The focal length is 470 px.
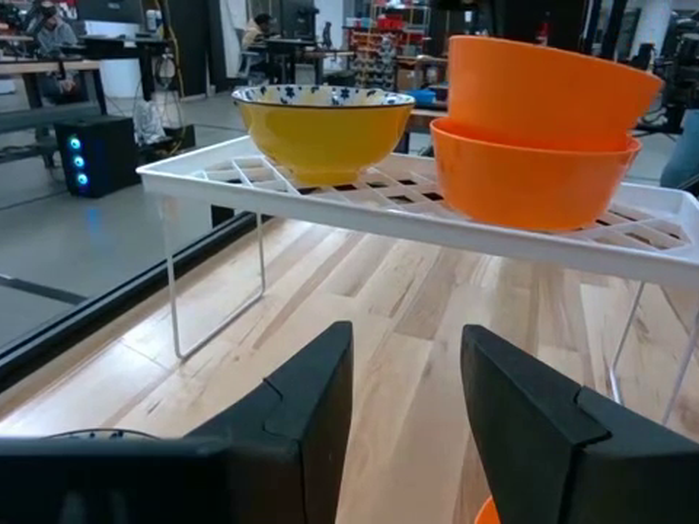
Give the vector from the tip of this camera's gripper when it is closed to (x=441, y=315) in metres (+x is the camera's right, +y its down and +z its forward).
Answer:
(0.074, 0.031, 0.345)

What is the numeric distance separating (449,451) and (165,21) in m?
3.936

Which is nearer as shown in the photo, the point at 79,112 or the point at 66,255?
the point at 66,255

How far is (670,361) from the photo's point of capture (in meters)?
0.391

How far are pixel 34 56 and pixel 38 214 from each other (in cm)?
92.5

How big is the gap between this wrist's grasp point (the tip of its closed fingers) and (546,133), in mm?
171

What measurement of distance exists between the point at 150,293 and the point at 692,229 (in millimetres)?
454

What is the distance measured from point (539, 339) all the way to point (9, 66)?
2.735m

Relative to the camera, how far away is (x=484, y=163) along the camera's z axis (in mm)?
241

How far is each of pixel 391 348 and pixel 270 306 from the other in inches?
5.12

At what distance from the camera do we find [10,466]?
35 mm

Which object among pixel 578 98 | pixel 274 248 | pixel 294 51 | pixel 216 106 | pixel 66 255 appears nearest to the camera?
pixel 578 98

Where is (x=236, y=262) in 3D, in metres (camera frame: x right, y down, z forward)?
(-0.128, 0.001, 0.544)

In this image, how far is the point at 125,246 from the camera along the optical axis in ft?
8.495

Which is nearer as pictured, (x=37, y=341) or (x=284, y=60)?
(x=37, y=341)

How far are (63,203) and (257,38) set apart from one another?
1827 millimetres

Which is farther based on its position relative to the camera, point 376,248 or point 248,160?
point 376,248

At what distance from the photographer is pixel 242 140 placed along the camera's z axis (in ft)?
1.330

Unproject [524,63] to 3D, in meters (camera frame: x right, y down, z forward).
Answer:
(0.084, -0.096, 0.222)

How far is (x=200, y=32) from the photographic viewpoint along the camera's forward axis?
3778mm

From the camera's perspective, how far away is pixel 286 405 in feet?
0.217

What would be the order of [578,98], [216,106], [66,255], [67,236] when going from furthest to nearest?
[216,106], [67,236], [66,255], [578,98]

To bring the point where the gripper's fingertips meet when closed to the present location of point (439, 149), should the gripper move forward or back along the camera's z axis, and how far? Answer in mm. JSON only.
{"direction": "forward", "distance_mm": 160}

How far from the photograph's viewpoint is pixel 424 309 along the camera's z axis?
46.1 centimetres

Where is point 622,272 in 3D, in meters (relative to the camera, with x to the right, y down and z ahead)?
(0.131, 0.005, 0.218)

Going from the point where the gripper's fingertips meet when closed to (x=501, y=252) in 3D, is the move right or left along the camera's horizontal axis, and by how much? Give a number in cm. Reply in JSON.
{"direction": "right", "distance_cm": 6.3}

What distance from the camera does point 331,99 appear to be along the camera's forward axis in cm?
35.6
